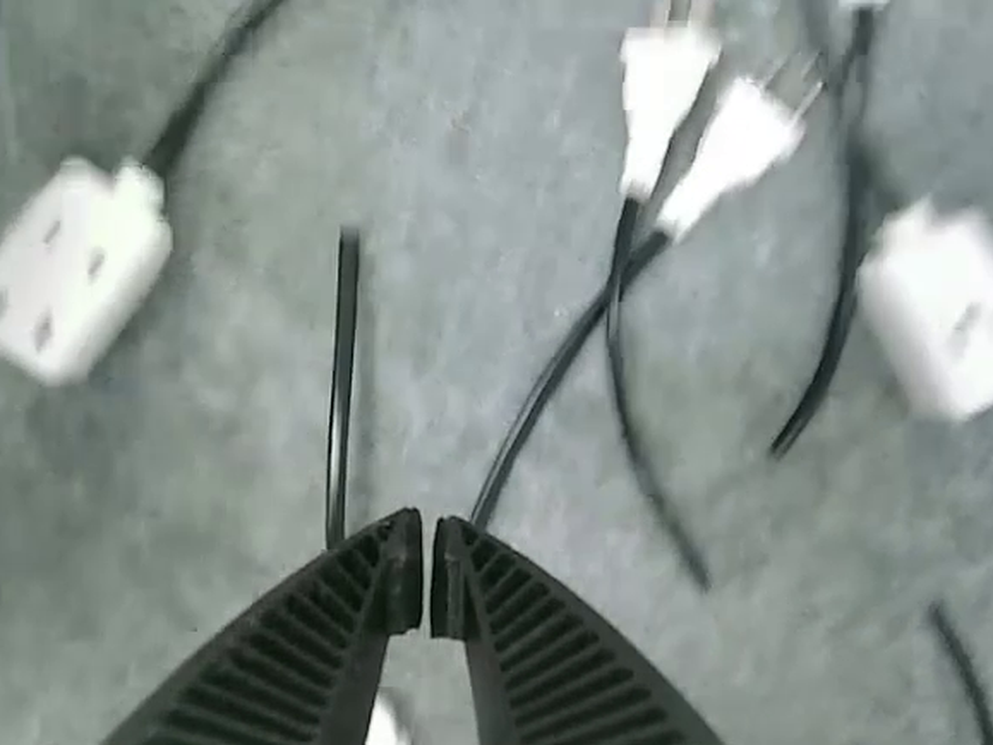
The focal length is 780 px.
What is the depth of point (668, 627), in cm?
25.0
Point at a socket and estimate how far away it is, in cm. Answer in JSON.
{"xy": [64, 268], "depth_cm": 20.2}
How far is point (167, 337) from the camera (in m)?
0.224
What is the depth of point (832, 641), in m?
0.253
